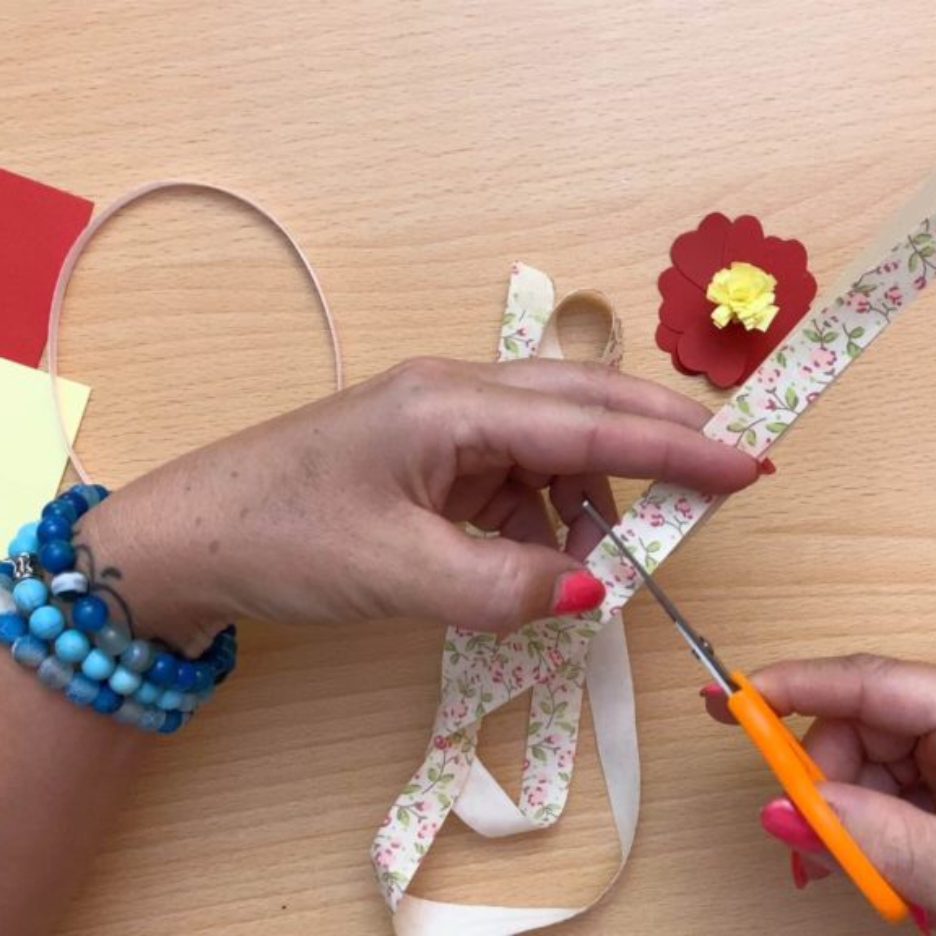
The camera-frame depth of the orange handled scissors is 32.8 cm.
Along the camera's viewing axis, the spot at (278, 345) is 39.7 cm out.
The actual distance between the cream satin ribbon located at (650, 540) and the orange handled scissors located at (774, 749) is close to 6.7 cm.
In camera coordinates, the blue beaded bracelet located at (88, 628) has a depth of 34.1 cm.
